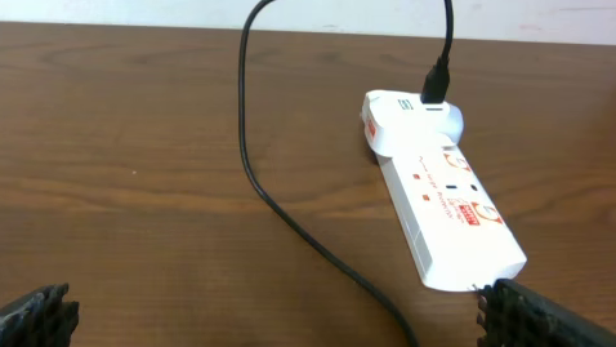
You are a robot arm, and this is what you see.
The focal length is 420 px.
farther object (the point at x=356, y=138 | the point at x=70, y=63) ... The point at x=70, y=63
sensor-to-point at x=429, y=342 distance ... 9.0in
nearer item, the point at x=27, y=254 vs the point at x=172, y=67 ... The point at x=27, y=254
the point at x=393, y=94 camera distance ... 13.0in
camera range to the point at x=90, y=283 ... 9.3in
